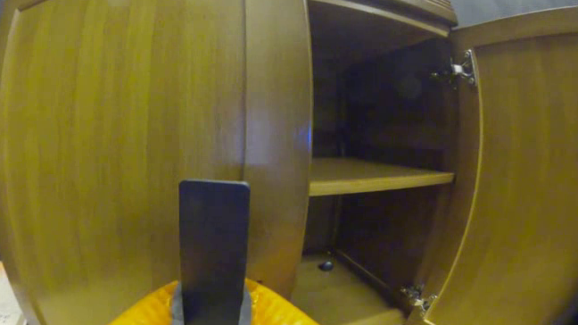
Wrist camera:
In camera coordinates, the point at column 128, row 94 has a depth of 5.7 inches.
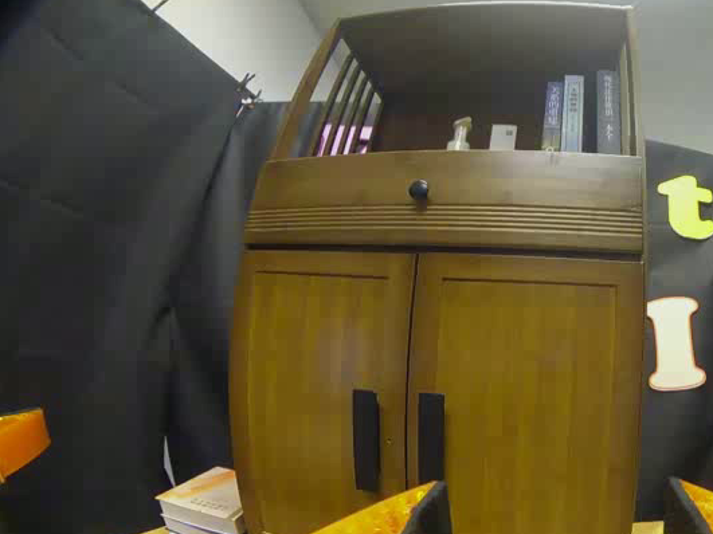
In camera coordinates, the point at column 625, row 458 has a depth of 14.8 inches.
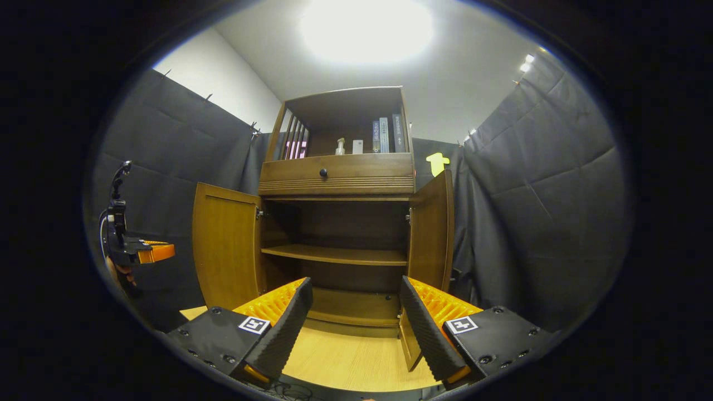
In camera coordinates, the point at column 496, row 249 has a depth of 31.4 inches.
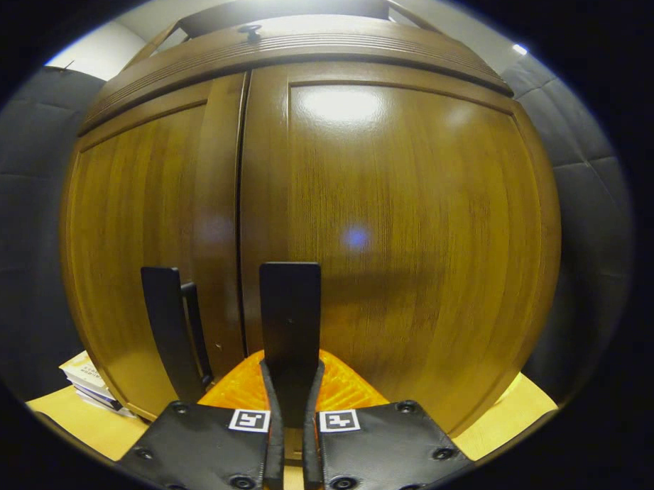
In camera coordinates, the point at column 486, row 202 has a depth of 5.3 inches.
